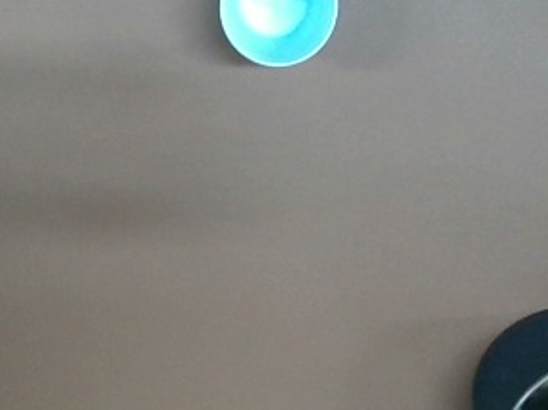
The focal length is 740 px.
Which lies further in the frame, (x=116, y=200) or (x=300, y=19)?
(x=116, y=200)

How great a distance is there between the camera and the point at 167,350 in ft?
2.101

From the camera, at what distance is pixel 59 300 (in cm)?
62.0

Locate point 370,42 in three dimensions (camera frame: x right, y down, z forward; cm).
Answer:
(7.4, -12.5, 57.1)

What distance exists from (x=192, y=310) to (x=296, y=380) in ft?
0.374

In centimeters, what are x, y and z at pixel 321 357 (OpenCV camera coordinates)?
(4.0, 13.4, 65.2)

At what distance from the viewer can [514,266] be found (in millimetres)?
636

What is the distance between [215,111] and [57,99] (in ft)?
0.410

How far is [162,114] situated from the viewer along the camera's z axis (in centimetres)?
57.7

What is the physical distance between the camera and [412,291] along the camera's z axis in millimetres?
637

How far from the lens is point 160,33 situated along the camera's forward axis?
55.8cm

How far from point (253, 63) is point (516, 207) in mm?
248

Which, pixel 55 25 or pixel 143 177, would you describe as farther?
pixel 143 177

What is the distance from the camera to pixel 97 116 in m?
0.574

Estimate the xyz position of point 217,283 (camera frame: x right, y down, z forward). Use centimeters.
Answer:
(-4.9, 6.7, 62.4)

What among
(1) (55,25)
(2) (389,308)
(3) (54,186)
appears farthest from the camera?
(2) (389,308)

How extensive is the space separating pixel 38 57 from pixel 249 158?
184 millimetres

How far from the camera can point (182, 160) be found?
58.9 centimetres

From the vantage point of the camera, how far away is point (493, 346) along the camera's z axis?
655mm

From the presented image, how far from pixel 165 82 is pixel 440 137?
0.223 m

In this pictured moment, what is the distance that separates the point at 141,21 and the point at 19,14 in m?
0.093

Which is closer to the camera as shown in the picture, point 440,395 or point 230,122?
point 230,122

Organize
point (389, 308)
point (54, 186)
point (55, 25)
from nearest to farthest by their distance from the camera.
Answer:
point (55, 25)
point (54, 186)
point (389, 308)
